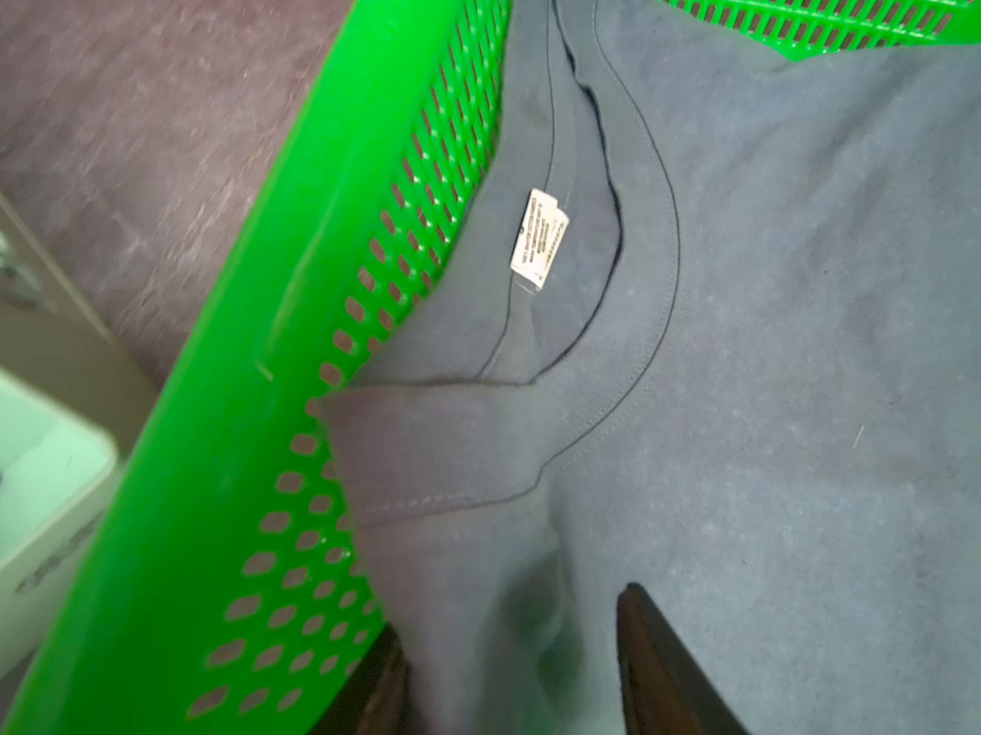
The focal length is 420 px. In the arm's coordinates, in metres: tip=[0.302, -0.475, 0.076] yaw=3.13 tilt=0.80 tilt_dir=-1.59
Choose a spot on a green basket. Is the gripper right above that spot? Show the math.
Green basket: at (214, 633)
Spot straight below the gripper: (526, 581)
Gap right in the image ~ -0.060 m
Gap up in the image ~ -0.002 m
Image right, in the arm's axes = (cos(yaw), sin(yaw)) = (cos(3.13), sin(3.13)) = (-1.000, 0.012)
Image up, in the arm's axes = (-sin(yaw), cos(yaw)) = (-0.012, -1.000)
Move = gap right * image right + gap up * image up = -0.060 * (-1.000, 0.012) + (-0.002) * (-0.012, -1.000) = (0.060, 0.001) m
Goal = tip + move = (0.302, -0.475) + (0.060, 0.001) = (0.362, -0.474) m
Length of the move = sqrt(0.060**2 + 0.001**2) = 0.060 m
Lined up (within 0.02 m)? 0.060 >= 0.02, so no
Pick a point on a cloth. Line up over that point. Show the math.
Cloth: at (751, 445)
Spot straight below the gripper: (526, 581)
Gap right in the image ~ 0.077 m
Gap up in the image ~ 0.039 m
Image right, in the arm's axes = (cos(yaw), sin(yaw)) = (cos(3.13), sin(3.13)) = (-1.000, 0.012)
Image up, in the arm's axes = (-sin(yaw), cos(yaw)) = (-0.012, -1.000)
Move = gap right * image right + gap up * image up = 0.077 * (-1.000, 0.012) + 0.039 * (-0.012, -1.000) = (-0.077, -0.038) m
Goal = tip + move = (0.302, -0.475) + (-0.077, -0.038) = (0.225, -0.513) m
Length of the move = sqrt((-0.077)**2 + (-0.038)**2) = 0.086 m
Lined up to begin with (within 0.02 m)? 0.086 >= 0.02, so no
